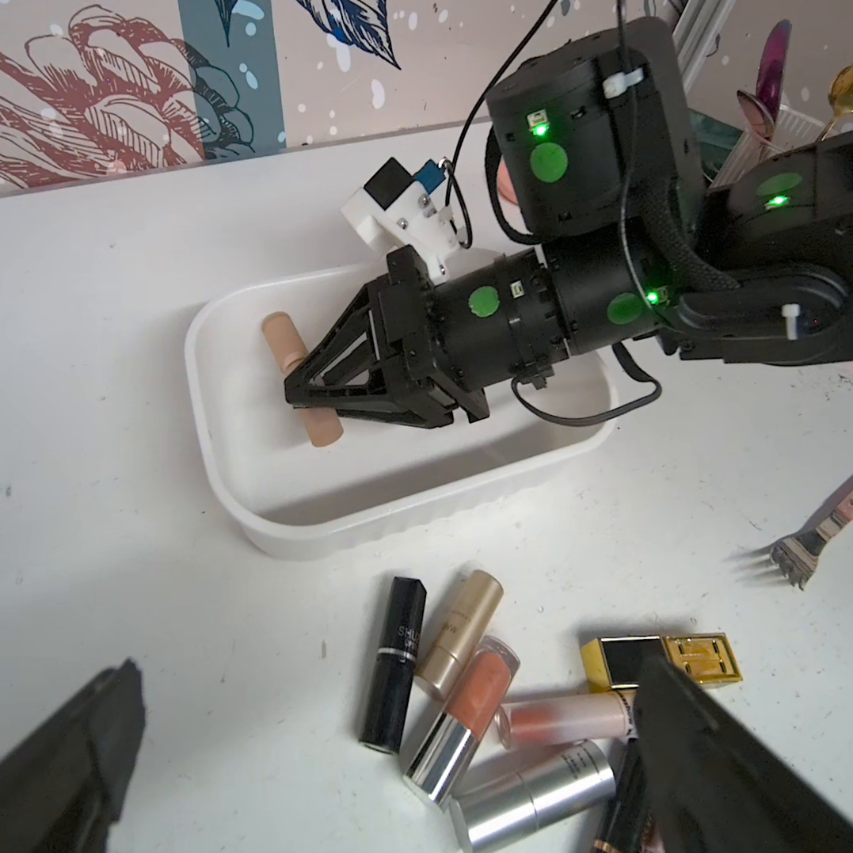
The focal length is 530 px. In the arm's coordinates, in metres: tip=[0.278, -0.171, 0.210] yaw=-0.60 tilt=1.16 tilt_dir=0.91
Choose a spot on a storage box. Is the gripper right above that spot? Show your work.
Storage box: at (321, 535)
Where the gripper would land: (330, 789)
Error right in the image ≈ -0.014 m
Error up in the image ≈ 0.098 m
Image right, in the arm's axes = (cos(yaw), sin(yaw)) = (cos(-0.60), sin(-0.60)) = (0.825, -0.565)
Image up, in the arm's axes = (-sin(yaw), cos(yaw)) = (0.565, 0.825)
Move = error right * image right + error up * image up = -0.014 * (0.825, -0.565) + 0.098 * (0.565, 0.825) = (0.044, 0.089) m
Goal = tip + move = (0.278, -0.171) + (0.044, 0.089) = (0.322, -0.082) m
Distance to move = sqrt(0.044^2 + 0.089^2) = 0.099 m
Lined up (within 0.02 m)? 0.099 >= 0.02, so no
